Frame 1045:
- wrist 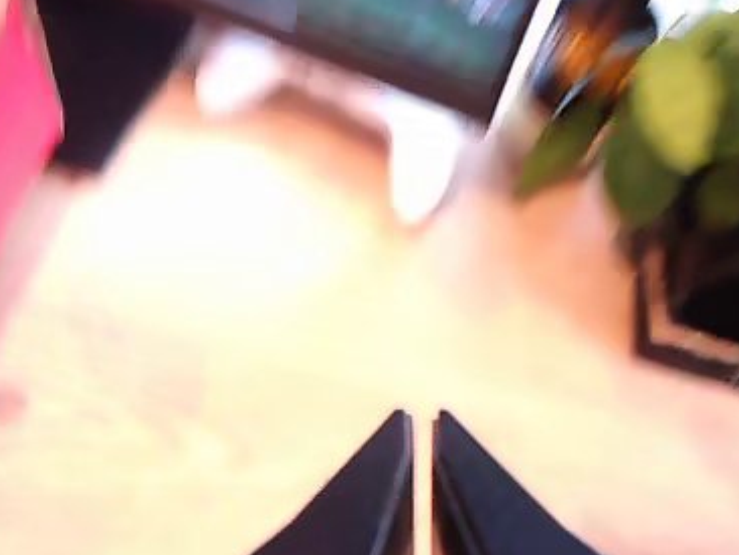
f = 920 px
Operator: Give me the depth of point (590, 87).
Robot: 462 millimeters
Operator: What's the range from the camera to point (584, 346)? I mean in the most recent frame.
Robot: 501 millimeters
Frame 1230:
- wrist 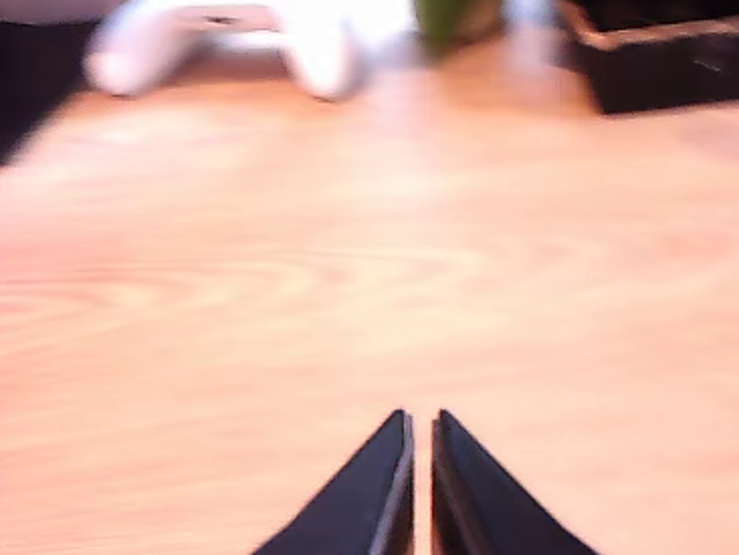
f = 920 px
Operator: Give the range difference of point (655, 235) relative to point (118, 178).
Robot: -103 millimeters
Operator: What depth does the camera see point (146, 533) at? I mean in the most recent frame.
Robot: 286 millimeters
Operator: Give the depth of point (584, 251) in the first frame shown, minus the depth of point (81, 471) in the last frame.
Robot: 222 millimeters
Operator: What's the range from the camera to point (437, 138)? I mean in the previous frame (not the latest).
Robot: 502 millimeters
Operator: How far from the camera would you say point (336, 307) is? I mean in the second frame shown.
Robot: 356 millimeters
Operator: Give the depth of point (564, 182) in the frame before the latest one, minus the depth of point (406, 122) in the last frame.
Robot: 90 millimeters
